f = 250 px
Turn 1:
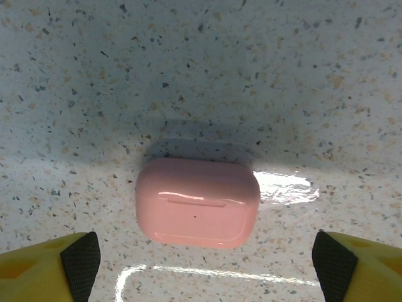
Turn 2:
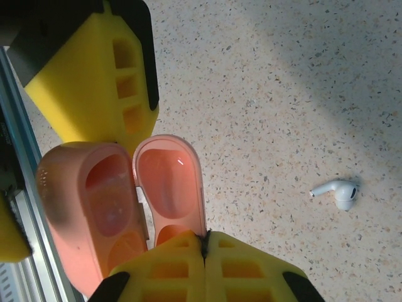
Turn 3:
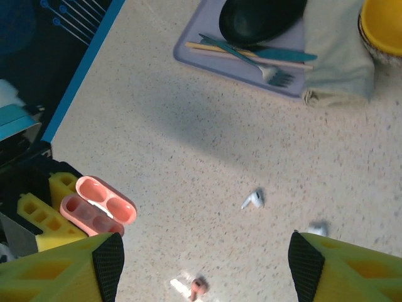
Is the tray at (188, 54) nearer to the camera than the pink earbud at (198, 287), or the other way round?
The pink earbud
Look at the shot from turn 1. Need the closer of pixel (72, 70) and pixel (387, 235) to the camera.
Pixel (72, 70)
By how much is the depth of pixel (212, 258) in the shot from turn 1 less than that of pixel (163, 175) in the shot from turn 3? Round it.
29 cm
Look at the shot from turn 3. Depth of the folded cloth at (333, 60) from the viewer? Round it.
Roughly 32 cm
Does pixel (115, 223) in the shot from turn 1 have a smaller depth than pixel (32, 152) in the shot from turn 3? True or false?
True
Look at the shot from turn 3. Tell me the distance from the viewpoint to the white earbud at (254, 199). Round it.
Roughly 34 cm
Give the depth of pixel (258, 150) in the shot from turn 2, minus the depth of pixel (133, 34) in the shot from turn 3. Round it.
-38 cm
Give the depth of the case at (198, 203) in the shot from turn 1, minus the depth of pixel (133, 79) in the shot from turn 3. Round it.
-44 cm
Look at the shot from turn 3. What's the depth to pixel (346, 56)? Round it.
Roughly 31 cm
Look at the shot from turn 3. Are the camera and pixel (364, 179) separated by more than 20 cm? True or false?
True
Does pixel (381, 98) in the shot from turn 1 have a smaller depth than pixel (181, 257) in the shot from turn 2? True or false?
False
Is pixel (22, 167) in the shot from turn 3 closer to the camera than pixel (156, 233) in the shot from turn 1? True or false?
False
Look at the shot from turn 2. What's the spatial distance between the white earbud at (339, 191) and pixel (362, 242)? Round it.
Roughly 4 cm
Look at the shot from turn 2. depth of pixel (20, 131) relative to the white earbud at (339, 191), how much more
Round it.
Roughly 20 cm
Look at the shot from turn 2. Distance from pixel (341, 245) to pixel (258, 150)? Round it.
Roughly 10 cm
